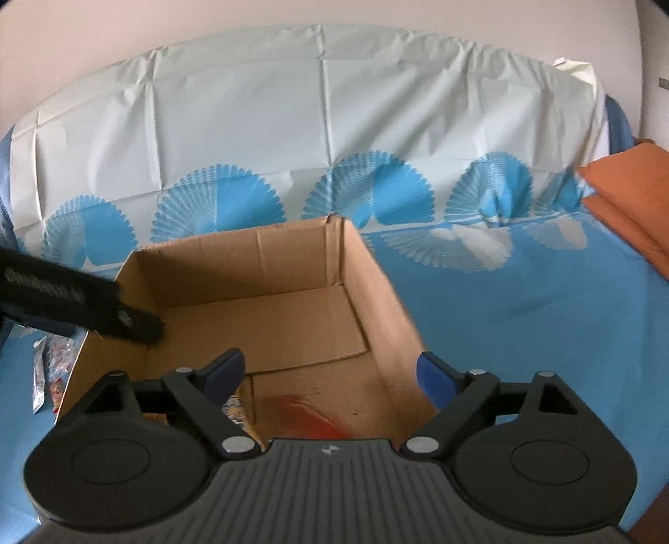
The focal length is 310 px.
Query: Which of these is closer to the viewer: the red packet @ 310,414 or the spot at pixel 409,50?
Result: The red packet @ 310,414, by the look of it.
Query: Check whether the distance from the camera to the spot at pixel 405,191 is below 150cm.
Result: Yes.
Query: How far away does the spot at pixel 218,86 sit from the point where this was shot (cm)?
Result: It's about 46.6cm away.
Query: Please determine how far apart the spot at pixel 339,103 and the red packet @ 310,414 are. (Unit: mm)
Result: roughly 522mm
